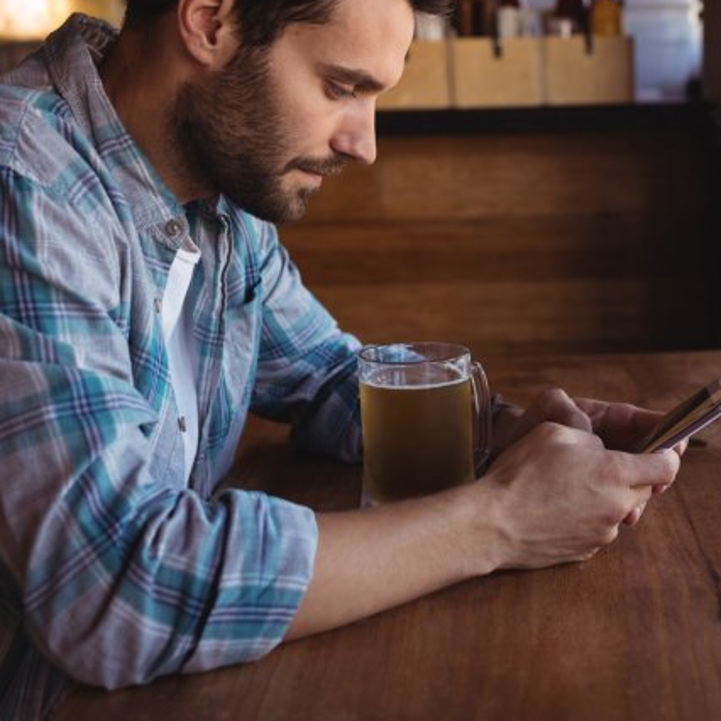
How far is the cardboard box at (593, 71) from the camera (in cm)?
271.9
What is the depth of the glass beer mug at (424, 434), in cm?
104.5
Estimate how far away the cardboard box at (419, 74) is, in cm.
270.5
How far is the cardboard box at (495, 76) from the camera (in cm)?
270.9
